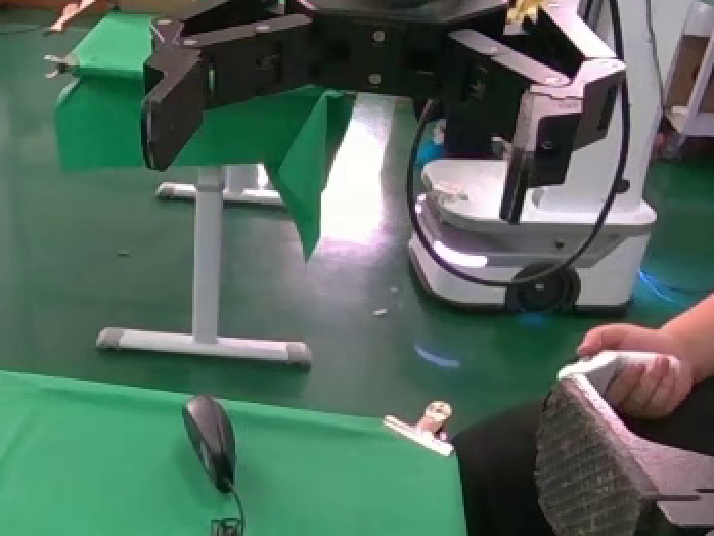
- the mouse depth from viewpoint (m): 0.790
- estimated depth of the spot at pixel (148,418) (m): 0.854
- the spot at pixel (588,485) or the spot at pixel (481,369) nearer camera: spot at pixel (588,485)
